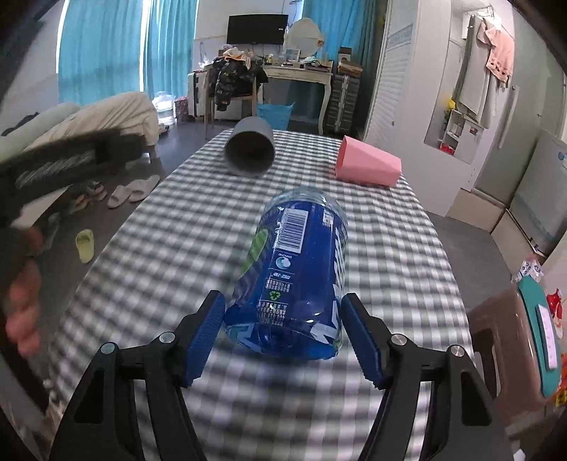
The depth at the blue-labelled plastic bottle @ <298, 272> is 0.110m.
The camera is separated from the grey cup @ <250, 151> by 0.339m.
Between point <173, 320> and the pink cup @ <368, 162>, the one that comes first in depth is point <173, 320>.
Checking point <361, 64> against point <245, 372>, the one with less depth is point <245, 372>.
The camera sees point <198, 146> at a depth of 1.675m.
